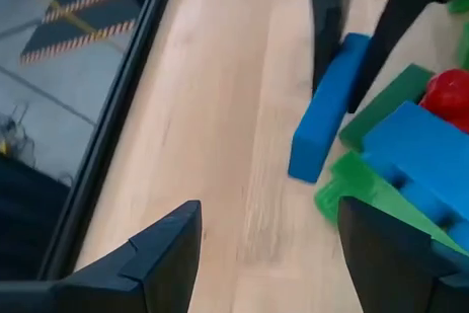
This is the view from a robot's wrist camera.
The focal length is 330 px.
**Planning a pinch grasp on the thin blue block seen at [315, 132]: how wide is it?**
1.6 centimetres.

